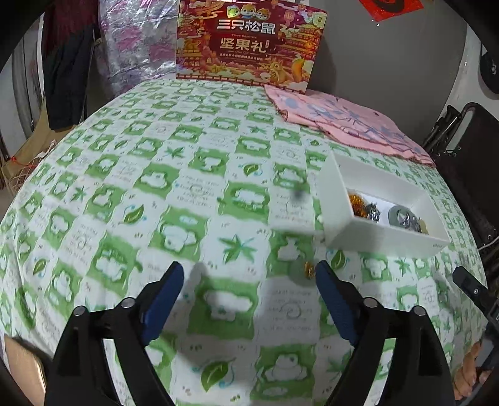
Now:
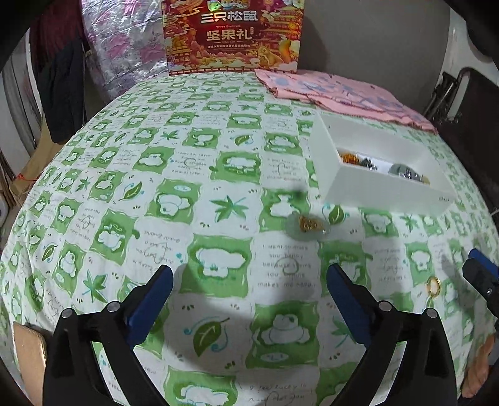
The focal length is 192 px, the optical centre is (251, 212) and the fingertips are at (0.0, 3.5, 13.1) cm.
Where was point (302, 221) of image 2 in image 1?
[307, 268]
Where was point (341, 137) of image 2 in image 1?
[349, 177]
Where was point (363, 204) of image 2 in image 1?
[364, 250]
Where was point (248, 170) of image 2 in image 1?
[257, 206]
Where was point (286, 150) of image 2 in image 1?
[294, 186]
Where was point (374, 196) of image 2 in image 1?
[375, 244]
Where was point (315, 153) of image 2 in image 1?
[324, 193]
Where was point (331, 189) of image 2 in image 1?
[337, 237]
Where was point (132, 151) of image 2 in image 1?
[133, 164]
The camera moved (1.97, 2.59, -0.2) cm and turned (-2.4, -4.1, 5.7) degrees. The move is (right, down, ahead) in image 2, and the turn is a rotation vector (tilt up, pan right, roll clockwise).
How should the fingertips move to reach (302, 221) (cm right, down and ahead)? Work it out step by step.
Same point in image 1: (307, 268)
Lens distortion: small
Corrected for the turn = (307, 268) rotated by (2.4, 4.1, -5.7) degrees = (327, 254)
Shift in y = 254 - 221 = 33 px
Pixels from centre = 254 - 212 = 42 px
Depth = (focal length · move down - pixels from centre · move ahead) / shift = (192 · 2.59 - 42 · (-0.2)) / 33 = (497.28 - (-8.4)) / 33 = 505.68 / 33 = 15.3 cm
Right of the camera ≈ 4.2 cm
Down from the camera ≈ 0.8 cm
From the fingertips = (right, down, depth) - fingertips = (4.2, 0.8, 15.3) - (0.0, 3.5, 13.1) = (4.2, -2.7, 2.2) cm
Is that point where the fingertips would close? no
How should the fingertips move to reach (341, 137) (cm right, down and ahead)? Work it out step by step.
Same point in image 1: (349, 177)
Lens distortion: too large to triangulate
Estimated depth ≈ 19.9 cm
Right of the camera ≈ 10.9 cm
Down from the camera ≈ -9.0 cm
From the fingertips = (right, down, depth) - fingertips = (10.9, -9.0, 19.9) - (0.0, 3.5, 13.1) = (10.9, -12.5, 6.8) cm
Is that point where the fingertips would close? no
